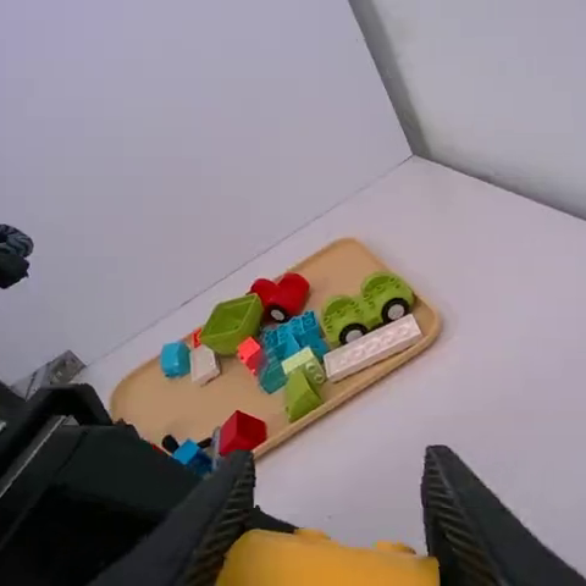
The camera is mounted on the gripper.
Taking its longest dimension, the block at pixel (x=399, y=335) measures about 97mm.
